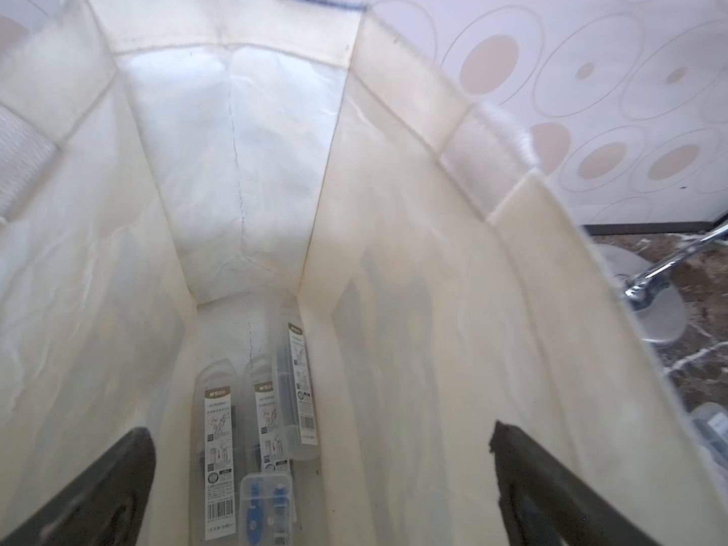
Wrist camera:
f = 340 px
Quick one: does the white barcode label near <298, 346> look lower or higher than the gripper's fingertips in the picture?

In the picture, the white barcode label near <298, 346> appears higher than the gripper's fingertips.

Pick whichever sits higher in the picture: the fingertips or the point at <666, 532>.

The fingertips are higher in the picture.

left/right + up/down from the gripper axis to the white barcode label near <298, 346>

The in-plane displacement from the gripper axis to the white barcode label near <298, 346> amounts to 1.0 inches to the left and 6.0 inches down.

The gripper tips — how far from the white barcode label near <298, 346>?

The white barcode label near <298, 346> is located 10.4 inches from the end effector's fingertips.

